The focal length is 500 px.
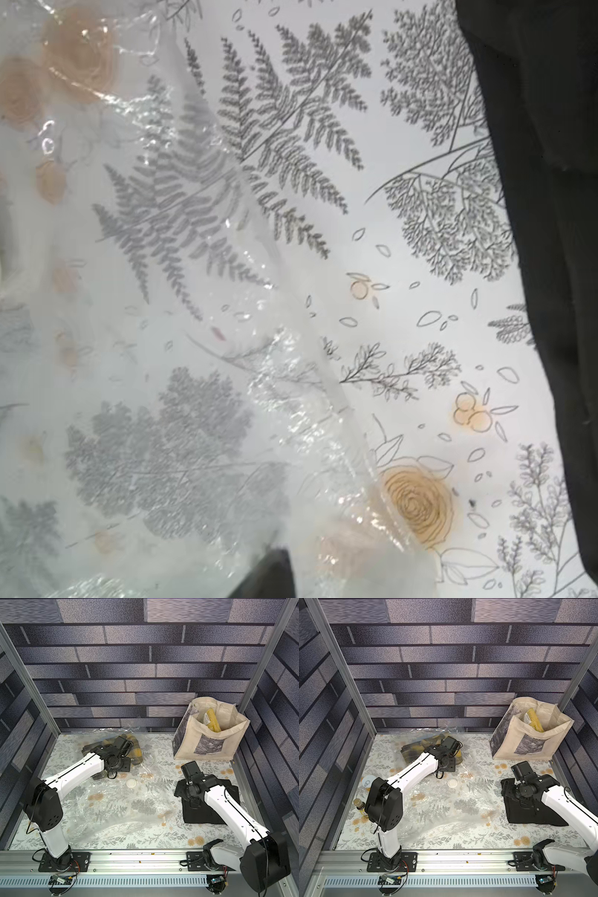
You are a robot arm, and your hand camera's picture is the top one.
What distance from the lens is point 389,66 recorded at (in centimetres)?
19.2

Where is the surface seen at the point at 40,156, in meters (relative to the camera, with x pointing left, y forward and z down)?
(0.115, 0.290, -0.064)

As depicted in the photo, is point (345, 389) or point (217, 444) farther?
point (217, 444)

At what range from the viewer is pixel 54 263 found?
0.978ft

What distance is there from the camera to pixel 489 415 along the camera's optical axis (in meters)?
0.195

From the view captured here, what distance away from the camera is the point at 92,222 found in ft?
0.923

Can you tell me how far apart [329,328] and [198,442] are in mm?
93

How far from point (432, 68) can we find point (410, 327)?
96 millimetres

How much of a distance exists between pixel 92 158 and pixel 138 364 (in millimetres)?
93

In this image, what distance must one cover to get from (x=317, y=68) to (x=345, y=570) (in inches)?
8.28

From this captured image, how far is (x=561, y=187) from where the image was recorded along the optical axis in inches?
5.63

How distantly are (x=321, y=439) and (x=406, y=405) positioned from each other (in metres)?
0.045

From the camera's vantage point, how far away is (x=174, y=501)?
28.8cm

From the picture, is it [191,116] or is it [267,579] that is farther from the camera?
[191,116]

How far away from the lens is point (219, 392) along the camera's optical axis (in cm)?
26.2

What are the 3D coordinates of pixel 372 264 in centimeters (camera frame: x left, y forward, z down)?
(-3.2, 21.0, -1.4)

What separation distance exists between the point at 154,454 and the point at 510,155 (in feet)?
0.733

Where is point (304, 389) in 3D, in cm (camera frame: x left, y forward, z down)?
(-0.5, 23.8, 3.8)

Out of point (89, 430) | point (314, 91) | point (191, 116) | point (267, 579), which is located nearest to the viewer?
point (267, 579)

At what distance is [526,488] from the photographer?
191mm

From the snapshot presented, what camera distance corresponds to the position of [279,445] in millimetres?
250

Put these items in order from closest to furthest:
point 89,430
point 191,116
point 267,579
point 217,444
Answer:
point 267,579, point 191,116, point 217,444, point 89,430

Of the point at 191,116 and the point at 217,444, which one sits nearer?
the point at 191,116
